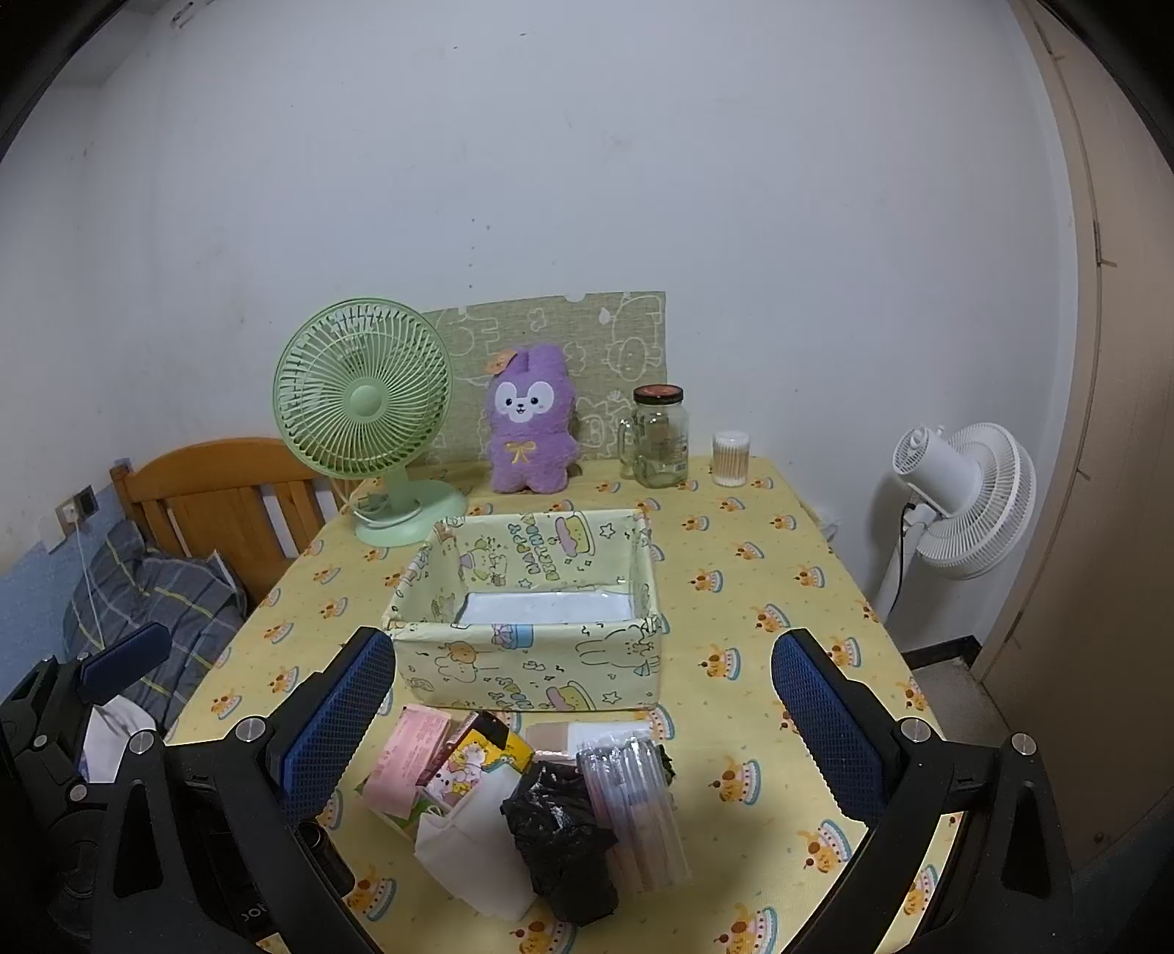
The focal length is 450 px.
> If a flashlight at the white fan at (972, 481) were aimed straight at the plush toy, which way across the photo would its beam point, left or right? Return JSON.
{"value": "left"}
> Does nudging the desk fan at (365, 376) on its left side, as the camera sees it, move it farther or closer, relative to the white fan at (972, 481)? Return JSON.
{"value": "closer"}
